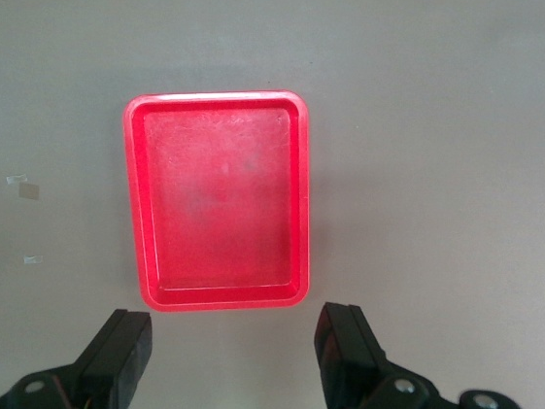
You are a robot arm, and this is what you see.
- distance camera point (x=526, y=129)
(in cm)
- 59.0 cm
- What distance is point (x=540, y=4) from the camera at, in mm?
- 549 mm
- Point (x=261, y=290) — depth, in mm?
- 611 mm
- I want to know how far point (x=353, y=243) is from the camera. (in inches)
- 24.2 in
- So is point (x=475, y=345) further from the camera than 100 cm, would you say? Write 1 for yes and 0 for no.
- 0
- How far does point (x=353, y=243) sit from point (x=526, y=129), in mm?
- 321 mm
